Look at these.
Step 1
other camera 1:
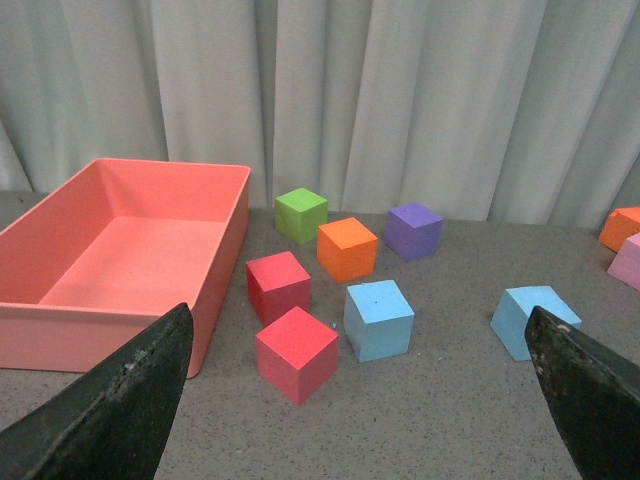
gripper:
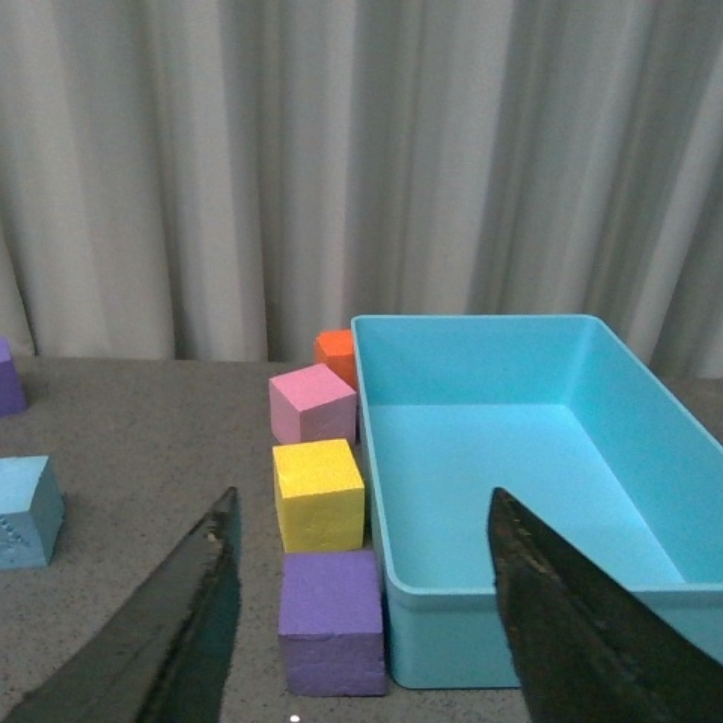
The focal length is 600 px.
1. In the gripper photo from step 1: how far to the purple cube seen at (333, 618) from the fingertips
26.5 centimeters
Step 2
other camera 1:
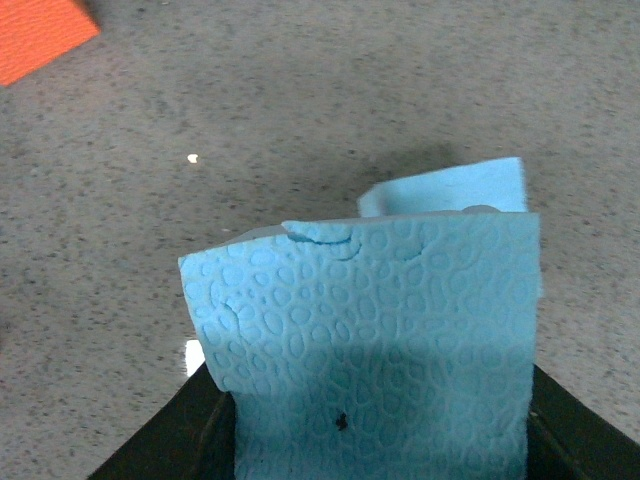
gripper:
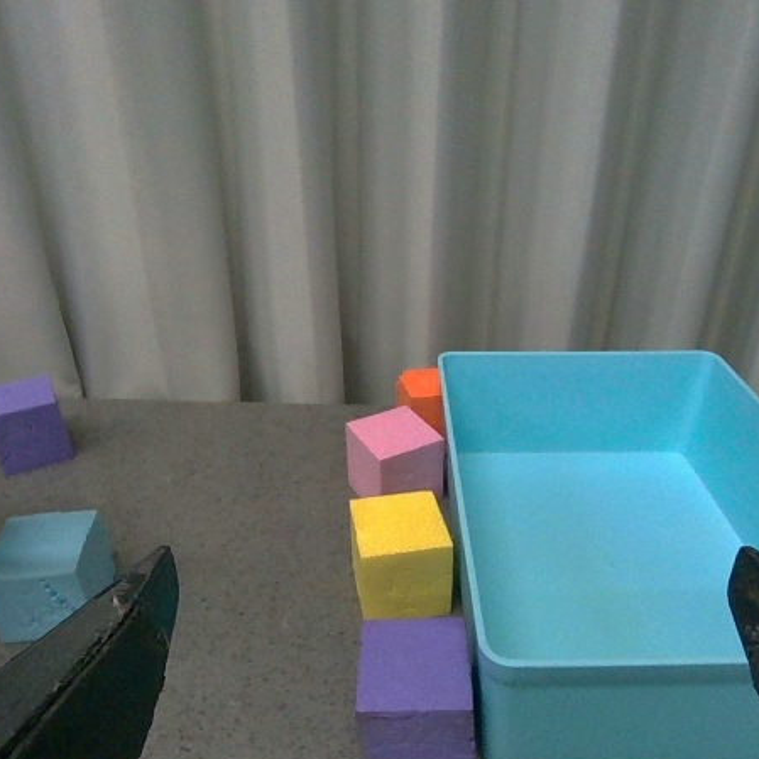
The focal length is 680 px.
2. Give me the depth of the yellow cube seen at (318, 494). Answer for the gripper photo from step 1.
42.3 centimeters
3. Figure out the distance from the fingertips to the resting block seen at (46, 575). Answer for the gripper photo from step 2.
38.3 centimeters
